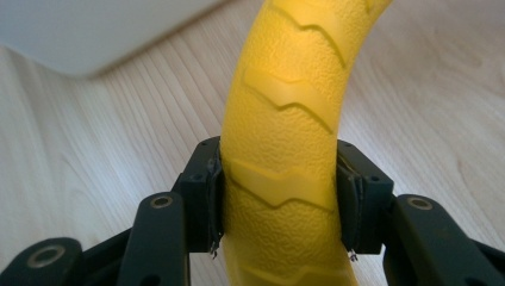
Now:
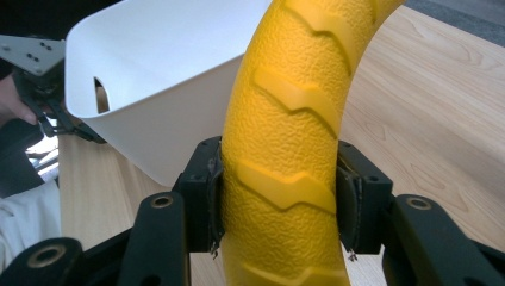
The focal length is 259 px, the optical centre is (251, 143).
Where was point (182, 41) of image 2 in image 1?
out of view
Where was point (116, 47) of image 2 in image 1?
out of view
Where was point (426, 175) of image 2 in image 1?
[457, 46]
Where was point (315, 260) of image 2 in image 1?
moved
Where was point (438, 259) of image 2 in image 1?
on the gripper
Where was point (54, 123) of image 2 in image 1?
out of view
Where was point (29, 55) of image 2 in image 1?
out of view
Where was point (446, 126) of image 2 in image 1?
out of view
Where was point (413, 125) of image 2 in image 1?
out of view
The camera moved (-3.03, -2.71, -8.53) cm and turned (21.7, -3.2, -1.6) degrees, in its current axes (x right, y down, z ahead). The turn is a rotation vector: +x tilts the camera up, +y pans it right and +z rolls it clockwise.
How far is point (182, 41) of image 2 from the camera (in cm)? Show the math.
Match in image 1: out of view, so can't triangulate
Depth ≈ 36.1 cm
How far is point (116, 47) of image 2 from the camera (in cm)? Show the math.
Match in image 1: out of view, so can't triangulate
Depth ≈ 32.4 cm
